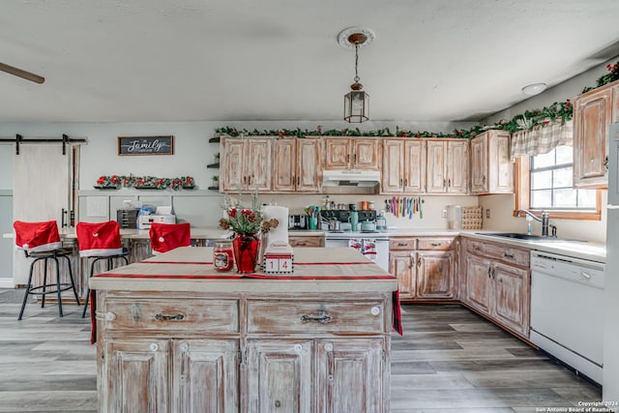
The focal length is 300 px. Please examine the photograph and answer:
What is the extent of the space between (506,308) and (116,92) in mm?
4854

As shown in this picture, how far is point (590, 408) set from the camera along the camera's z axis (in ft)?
6.23

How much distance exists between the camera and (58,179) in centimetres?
470

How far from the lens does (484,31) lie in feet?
7.43

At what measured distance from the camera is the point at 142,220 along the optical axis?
4270 mm

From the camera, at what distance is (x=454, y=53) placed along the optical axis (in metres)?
2.60

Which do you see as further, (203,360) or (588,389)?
(588,389)

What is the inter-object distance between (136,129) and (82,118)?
2.38ft

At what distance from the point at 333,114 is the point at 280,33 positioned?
2.12 m

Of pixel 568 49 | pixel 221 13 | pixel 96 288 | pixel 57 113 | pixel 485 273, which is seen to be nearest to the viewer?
pixel 96 288

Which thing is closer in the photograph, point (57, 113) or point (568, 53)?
point (568, 53)

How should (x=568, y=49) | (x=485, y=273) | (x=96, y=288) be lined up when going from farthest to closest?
(x=485, y=273), (x=568, y=49), (x=96, y=288)

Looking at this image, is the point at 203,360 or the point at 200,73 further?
the point at 200,73

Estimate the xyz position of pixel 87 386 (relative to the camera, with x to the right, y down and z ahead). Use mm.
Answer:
(-1584, 1284, 2141)

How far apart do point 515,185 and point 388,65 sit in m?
2.42

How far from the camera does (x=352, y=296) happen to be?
1.42 m

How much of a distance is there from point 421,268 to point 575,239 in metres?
1.60

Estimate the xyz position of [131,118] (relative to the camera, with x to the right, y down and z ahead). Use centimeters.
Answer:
(-269, -133, 452)

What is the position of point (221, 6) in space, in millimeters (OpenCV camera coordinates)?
(-581, -1315, 1971)

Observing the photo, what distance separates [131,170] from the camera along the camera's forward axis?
4.73 metres

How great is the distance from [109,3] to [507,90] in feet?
12.7

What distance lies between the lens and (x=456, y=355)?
257 centimetres

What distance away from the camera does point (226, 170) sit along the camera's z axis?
14.0 ft
